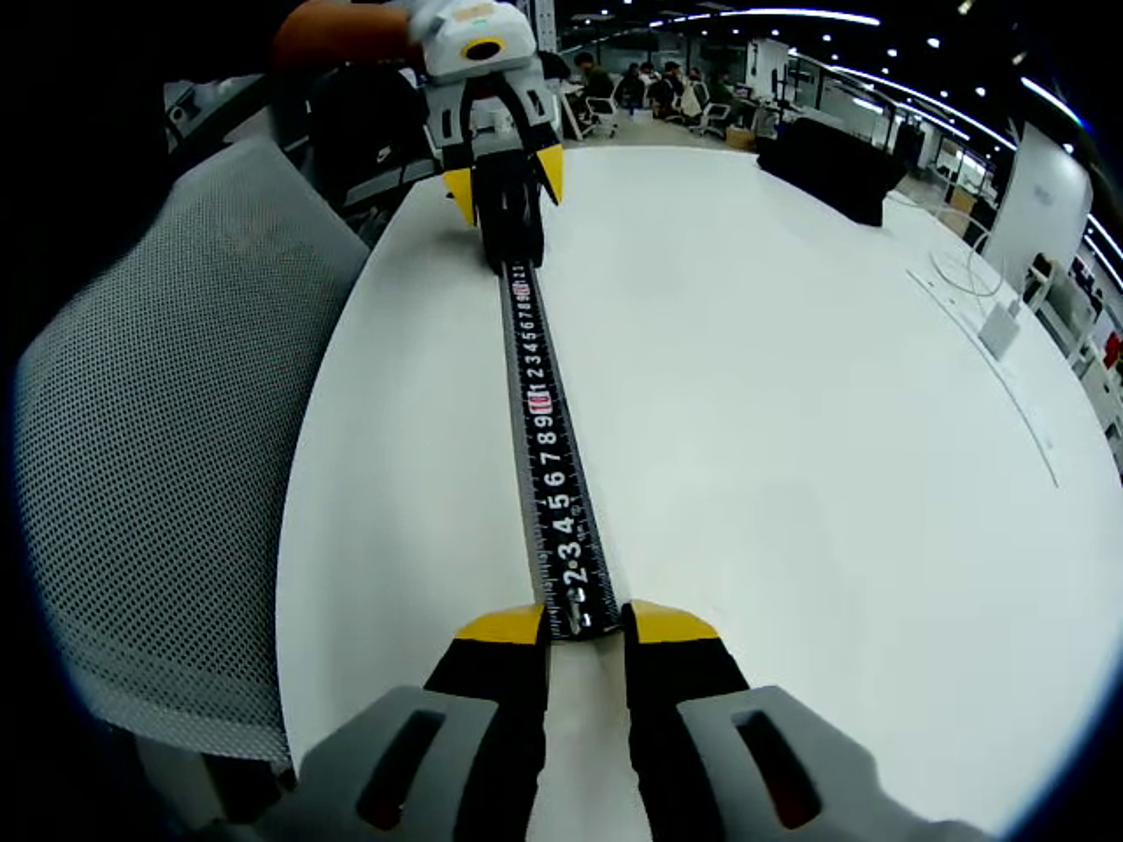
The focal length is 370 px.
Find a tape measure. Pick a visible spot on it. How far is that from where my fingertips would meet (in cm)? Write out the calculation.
Where the fingertips would meet: pixel (587, 601), depth ~ 12.5 cm
Tape measure: pixel (564, 542), depth ~ 13.1 cm
Forward = object depth - fingertip depth = 13.1 - 12.5 = 0.6 cm
Right of the fingertips ~ -0.9 cm
Down from the fingertips ~ -2.1 cm
Straight-line distance = sqrt(forward**2 + right**2 + down**2) = sqrt(0.6**2 + (-0.9)**2 + (-2.1)**2) = 2.4 cm
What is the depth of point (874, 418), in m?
0.165
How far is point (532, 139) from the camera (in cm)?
21.5
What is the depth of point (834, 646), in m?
0.105
